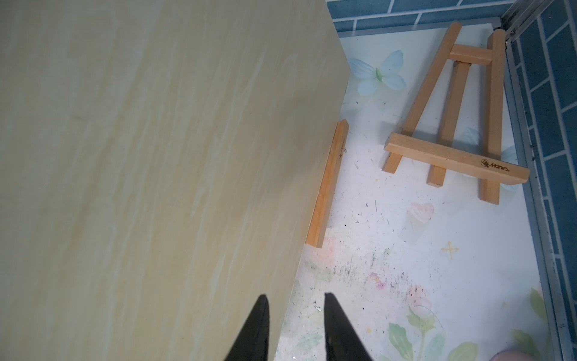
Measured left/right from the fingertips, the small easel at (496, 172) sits 298 millimetres right.
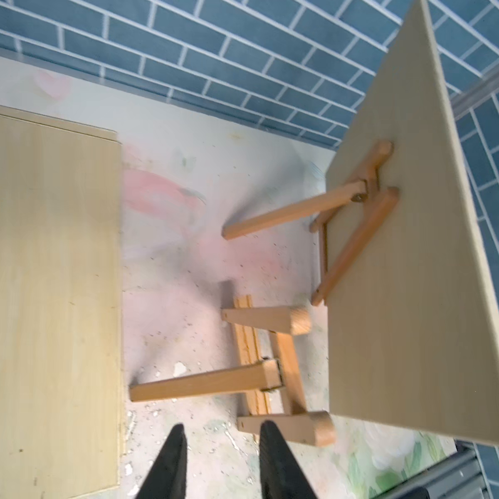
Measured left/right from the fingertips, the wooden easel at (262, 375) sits 31 millimetres right.
